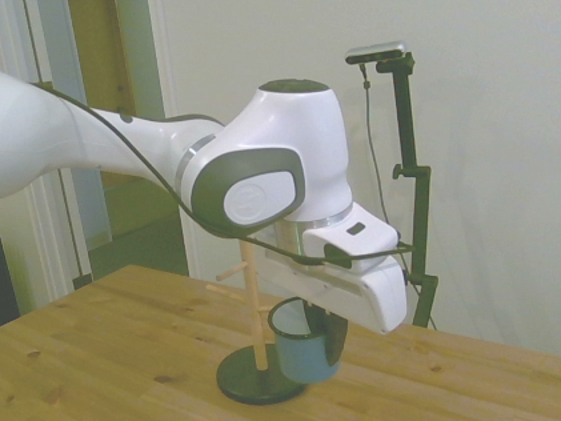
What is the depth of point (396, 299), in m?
0.516
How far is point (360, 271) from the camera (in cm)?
49.7
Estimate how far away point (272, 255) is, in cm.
63.0
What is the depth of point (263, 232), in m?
0.622
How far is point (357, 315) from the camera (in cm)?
54.7
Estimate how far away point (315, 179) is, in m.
0.499
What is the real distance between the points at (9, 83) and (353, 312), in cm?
39.7
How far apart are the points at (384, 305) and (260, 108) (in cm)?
22.5
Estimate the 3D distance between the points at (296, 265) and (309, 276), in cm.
2.2
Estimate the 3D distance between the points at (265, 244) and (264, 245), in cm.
0.4
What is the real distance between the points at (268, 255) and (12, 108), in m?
0.354
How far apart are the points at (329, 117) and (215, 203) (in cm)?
13.4
